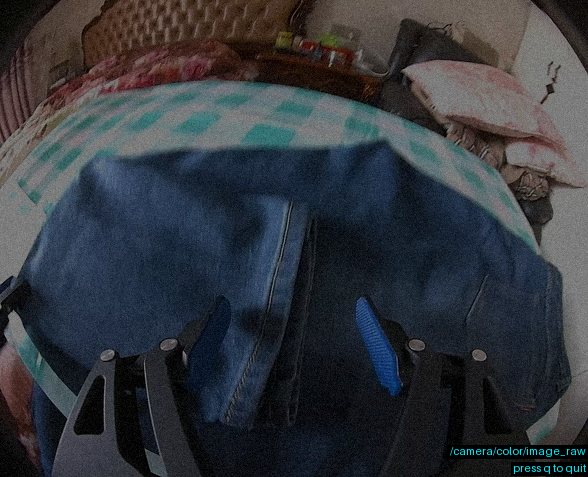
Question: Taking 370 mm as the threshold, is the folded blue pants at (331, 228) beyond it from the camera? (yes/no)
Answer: No.

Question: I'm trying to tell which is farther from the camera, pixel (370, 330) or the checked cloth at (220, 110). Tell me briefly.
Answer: The checked cloth at (220, 110) is further.

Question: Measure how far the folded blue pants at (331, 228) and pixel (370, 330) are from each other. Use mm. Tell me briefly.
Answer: Looks like 88 mm.

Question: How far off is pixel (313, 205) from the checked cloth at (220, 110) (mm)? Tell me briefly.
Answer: I get 261 mm.

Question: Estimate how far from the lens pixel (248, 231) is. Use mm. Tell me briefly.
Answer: It's 155 mm away.

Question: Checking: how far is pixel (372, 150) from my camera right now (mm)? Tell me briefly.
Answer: Roughly 198 mm from the viewpoint.

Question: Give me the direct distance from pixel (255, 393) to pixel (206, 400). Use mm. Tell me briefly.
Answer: Roughly 33 mm.

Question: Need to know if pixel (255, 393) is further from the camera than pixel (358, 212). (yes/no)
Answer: No.

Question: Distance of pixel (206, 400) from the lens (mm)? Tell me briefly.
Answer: The camera is 94 mm from pixel (206, 400).

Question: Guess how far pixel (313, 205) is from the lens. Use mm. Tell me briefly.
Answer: 172 mm or so.

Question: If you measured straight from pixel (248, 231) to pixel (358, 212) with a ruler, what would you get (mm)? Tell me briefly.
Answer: Around 84 mm, point to point.

